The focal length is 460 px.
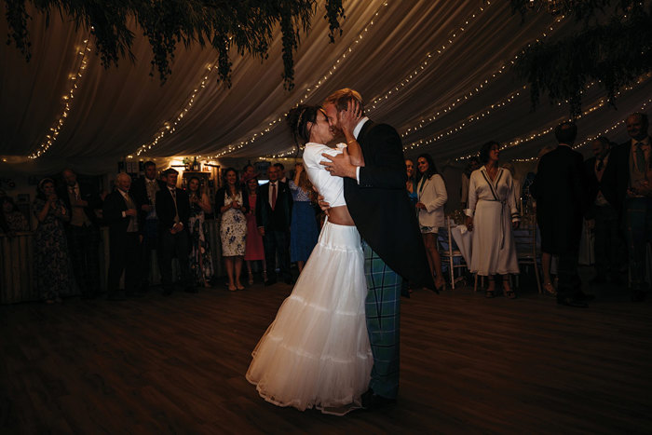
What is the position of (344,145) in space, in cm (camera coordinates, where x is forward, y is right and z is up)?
(212, 8, 33)

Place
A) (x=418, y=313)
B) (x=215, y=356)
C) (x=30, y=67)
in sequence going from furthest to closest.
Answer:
(x=30, y=67) → (x=418, y=313) → (x=215, y=356)

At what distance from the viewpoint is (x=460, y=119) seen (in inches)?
379

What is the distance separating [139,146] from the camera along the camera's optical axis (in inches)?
376

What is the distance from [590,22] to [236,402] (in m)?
7.14

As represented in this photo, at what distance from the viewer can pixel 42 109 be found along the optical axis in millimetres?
6801

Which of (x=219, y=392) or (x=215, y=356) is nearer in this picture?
(x=219, y=392)

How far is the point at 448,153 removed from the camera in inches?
494

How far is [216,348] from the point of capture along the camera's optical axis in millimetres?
3246

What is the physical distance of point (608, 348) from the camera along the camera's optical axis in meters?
2.85

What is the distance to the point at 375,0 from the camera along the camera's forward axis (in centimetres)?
511

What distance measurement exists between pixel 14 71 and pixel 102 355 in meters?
4.02

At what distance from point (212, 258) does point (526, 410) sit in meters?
5.71

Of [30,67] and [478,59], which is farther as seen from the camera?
[478,59]

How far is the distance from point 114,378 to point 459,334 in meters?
2.31

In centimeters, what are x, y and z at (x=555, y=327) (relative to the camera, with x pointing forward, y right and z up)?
(342, 171, -82)

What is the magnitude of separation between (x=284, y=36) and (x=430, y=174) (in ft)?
9.23

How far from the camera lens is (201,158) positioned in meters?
12.0

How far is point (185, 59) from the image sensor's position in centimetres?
564

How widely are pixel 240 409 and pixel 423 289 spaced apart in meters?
3.61

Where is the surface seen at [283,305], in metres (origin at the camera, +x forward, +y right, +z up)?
(2.26, -0.21, -0.44)

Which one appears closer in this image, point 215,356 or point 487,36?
point 215,356

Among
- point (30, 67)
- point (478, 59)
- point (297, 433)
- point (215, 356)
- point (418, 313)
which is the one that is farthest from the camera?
point (478, 59)
